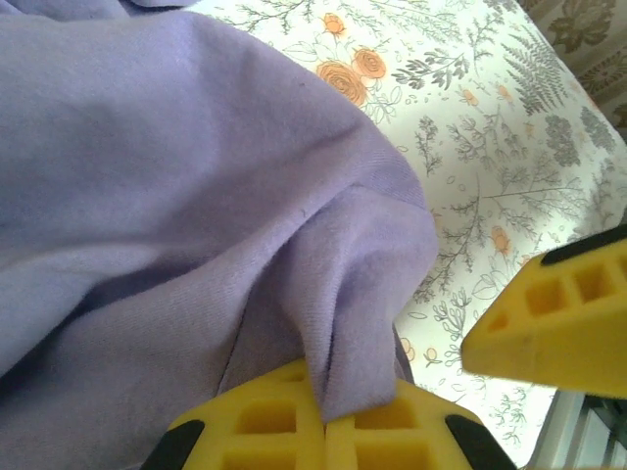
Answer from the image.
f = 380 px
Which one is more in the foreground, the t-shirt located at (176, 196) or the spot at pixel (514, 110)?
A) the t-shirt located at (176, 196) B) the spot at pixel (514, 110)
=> A
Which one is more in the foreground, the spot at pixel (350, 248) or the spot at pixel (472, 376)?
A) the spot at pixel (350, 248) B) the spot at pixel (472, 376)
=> A
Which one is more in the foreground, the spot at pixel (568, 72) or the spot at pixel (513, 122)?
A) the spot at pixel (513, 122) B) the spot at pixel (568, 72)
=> A
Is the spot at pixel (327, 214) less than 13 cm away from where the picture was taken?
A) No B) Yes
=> B
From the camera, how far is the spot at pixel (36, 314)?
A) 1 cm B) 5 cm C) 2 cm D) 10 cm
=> D
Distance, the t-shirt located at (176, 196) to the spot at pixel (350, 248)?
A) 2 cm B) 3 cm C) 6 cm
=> C
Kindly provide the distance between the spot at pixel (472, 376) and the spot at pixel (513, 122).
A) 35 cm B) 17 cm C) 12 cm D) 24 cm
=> D
